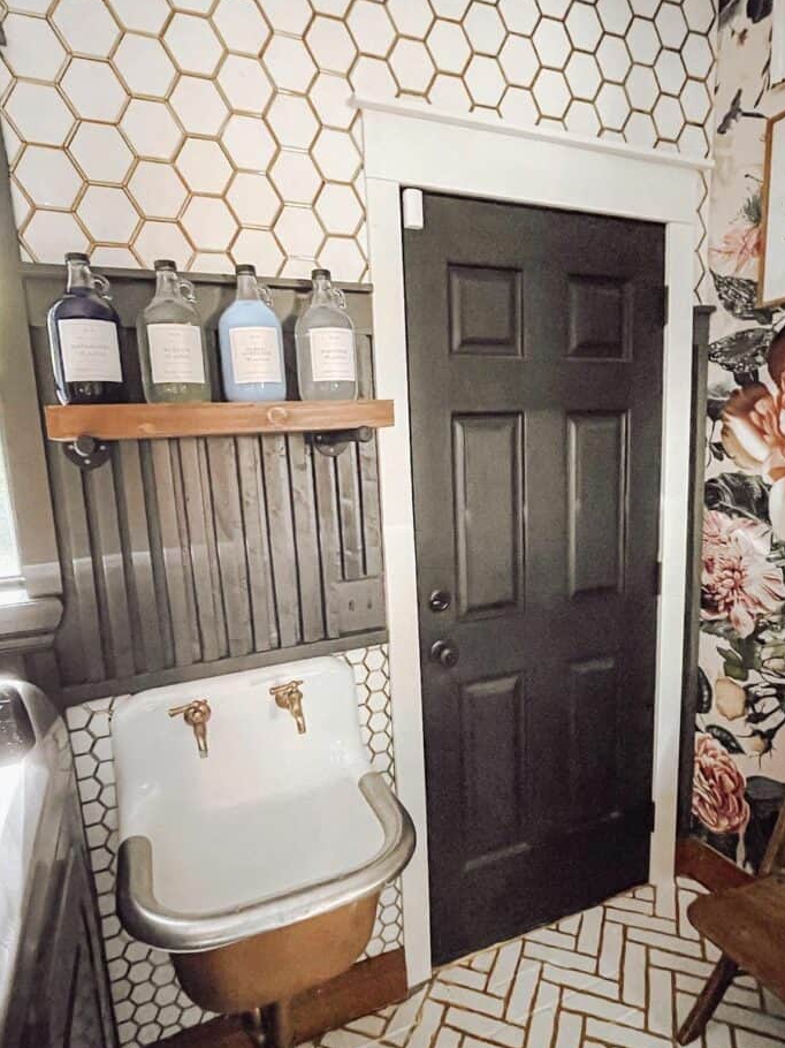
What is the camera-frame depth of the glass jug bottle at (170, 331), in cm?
108.9
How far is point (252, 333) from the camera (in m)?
1.123
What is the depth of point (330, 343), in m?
1.178
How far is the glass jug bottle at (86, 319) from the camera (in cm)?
102.4
